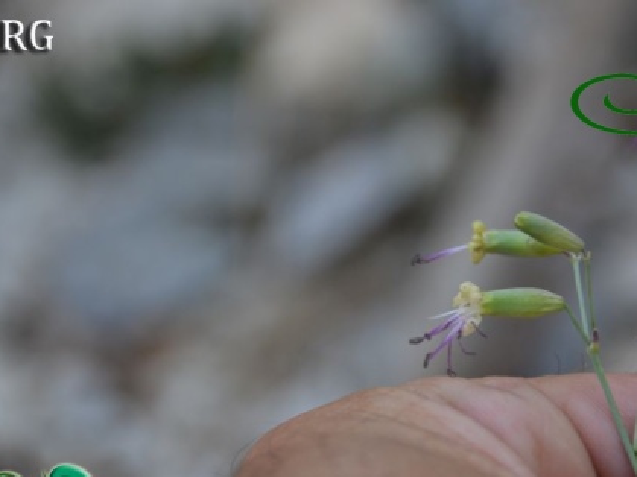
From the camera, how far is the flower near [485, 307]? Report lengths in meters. 0.194 m
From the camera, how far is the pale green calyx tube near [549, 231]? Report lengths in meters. 0.190 m
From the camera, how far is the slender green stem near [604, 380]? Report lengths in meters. 0.184 m
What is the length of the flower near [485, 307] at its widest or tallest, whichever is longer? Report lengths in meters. 0.019 m
